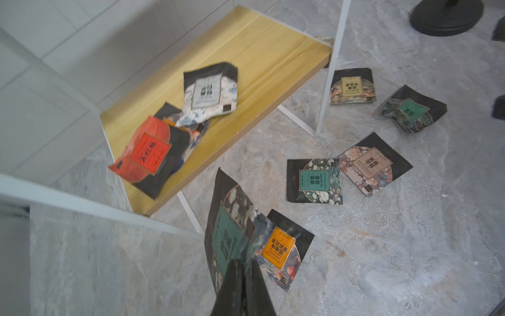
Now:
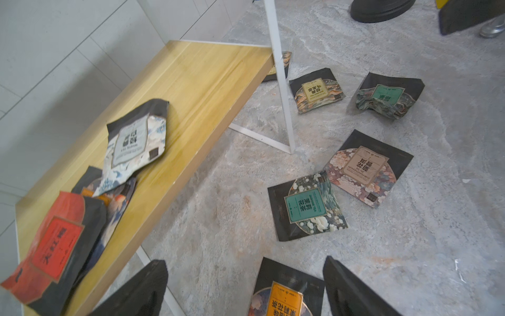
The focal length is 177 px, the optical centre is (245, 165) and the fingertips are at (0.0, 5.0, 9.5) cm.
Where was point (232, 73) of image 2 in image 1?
[294, 59]
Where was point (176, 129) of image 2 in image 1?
[241, 93]
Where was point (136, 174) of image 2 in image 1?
[209, 119]
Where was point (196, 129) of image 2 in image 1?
[257, 98]
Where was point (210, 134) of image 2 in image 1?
[269, 106]
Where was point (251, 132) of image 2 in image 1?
[284, 108]
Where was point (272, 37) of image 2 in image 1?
[338, 33]
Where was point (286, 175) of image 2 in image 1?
[306, 153]
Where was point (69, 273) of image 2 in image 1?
[161, 171]
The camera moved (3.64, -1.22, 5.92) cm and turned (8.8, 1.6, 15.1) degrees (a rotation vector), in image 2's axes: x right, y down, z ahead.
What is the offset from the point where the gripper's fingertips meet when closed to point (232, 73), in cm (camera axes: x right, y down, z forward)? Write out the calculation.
In image 1: (294, 59)
Lens distortion: small, but non-square pixels can throw off triangulation
Depth by eye ≈ 16.4 cm
Right of the camera ≈ -1.3 cm
Down from the camera ≈ -8.0 cm
Offset = (right, down, depth) − fingertips = (-1.3, -8.0, 16.4) − (0.0, 5.0, 9.5) = (-1.3, -13.0, 6.9) cm
Between the fingers? no
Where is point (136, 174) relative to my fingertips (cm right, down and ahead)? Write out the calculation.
In image 1: (209, 119)
Lens distortion: small
Without the rotation = (209, 119) rotated by (-8.8, -1.6, -15.1) degrees = (198, 158)
Disparity in x = 198 − 136 = 62 px
Pixels from centre = 198 − 245 = -47 px
Depth = (focal length × move right − pixels from centre × move ahead) ÷ disparity = (177 × 3.64 − (-47) × 5.92) ÷ 62 = (644.28 − (-278.24)) ÷ 62 = 922.52 ÷ 62 = 14.9 cm
Right of the camera = (x − centre x) × depth ÷ focal length = (136 − 245) × 14.9 ÷ 177 = -9.2 cm
Down from the camera = (y − centre y) × depth ÷ focal length = (174 − 165) × 14.9 ÷ 177 = 0.8 cm
Offset = (right, down, depth) − fingertips = (-9.2, 0.8, 14.9) − (0.0, 5.0, 9.5) = (-9.2, -4.2, 5.4) cm
Between the fingers? no
